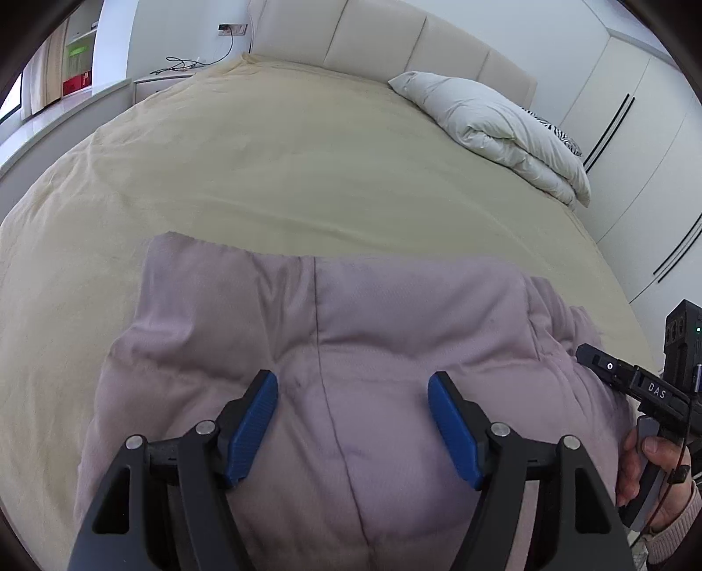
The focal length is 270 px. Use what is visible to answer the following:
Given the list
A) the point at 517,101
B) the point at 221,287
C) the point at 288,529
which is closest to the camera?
the point at 288,529

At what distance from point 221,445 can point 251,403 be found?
22mm

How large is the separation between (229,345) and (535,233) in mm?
640

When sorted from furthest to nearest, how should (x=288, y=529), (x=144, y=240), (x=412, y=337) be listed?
(x=144, y=240) → (x=412, y=337) → (x=288, y=529)

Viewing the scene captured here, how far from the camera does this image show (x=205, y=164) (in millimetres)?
262

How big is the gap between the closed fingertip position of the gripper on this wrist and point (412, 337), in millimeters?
38

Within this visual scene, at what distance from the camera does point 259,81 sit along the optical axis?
2.044 ft

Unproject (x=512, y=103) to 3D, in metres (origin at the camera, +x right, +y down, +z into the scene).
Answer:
(0.637, -0.790, 0.695)

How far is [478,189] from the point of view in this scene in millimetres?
517

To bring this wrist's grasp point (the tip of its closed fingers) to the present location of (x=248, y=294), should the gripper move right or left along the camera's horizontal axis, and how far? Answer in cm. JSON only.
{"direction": "left", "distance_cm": 5.1}

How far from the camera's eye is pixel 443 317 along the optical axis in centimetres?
14.7

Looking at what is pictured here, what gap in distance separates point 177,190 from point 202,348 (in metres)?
0.212

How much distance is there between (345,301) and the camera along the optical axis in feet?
0.461

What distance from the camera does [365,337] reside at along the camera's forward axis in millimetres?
138

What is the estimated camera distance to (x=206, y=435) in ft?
0.213

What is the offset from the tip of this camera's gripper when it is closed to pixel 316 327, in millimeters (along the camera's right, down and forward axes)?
(-18, -23, 5)

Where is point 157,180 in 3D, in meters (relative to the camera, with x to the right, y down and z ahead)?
(-0.217, -0.137, 0.219)

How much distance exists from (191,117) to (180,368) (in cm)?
49.4

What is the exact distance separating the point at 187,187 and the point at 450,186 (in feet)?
1.454

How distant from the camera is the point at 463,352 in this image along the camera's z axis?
0.470 feet

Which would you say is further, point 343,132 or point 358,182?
point 343,132

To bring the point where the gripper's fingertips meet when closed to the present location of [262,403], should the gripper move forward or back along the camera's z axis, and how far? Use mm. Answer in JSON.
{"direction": "back", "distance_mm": 40}

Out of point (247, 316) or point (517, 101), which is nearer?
point (247, 316)

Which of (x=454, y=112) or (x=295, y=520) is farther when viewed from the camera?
(x=454, y=112)

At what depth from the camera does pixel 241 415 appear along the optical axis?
0.254 feet

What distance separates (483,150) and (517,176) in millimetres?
211

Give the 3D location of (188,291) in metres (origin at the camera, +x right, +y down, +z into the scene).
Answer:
(-0.078, -0.006, 0.112)
